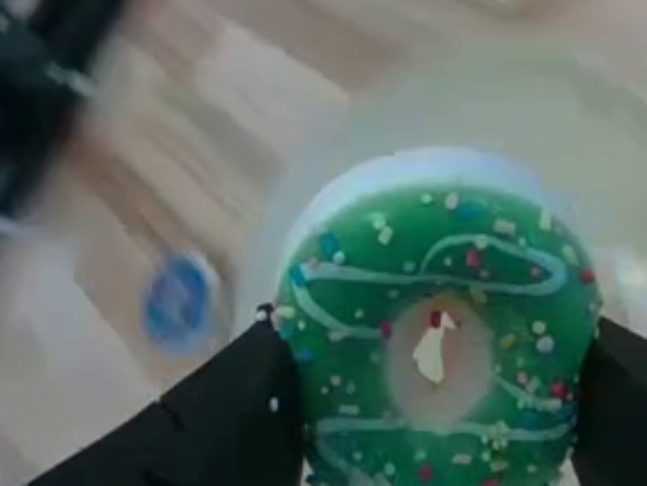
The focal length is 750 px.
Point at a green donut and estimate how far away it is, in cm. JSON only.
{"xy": [437, 457], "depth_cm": 9.5}
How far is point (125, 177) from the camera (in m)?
0.436
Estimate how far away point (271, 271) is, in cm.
32.4
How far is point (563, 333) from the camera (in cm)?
9.3
